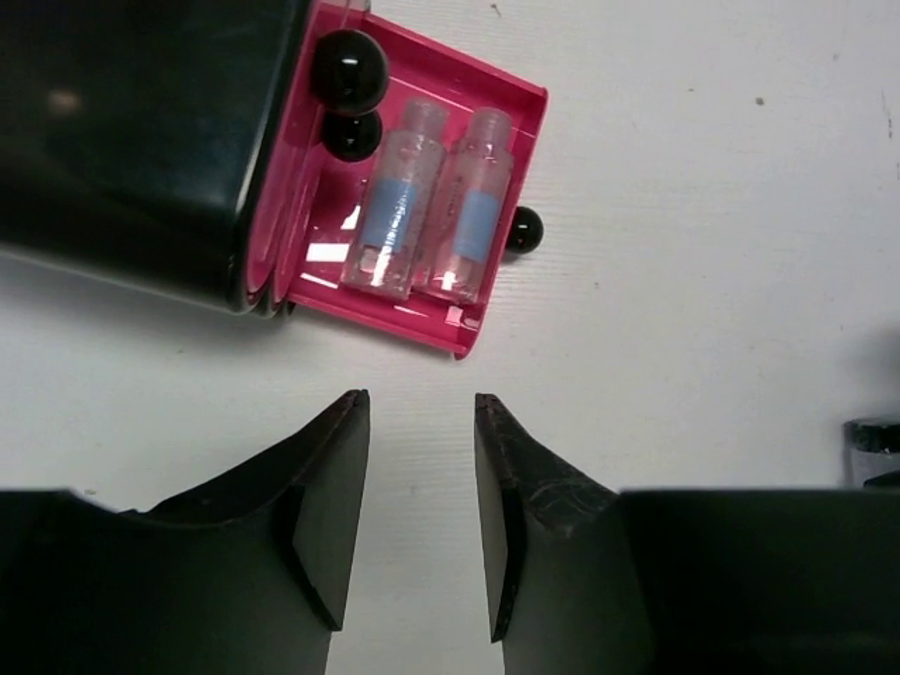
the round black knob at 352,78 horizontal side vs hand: Left.
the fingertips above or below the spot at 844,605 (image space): Above.
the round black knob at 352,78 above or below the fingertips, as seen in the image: Above.
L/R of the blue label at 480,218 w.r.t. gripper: Right.
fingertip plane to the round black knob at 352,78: 13 centimeters.
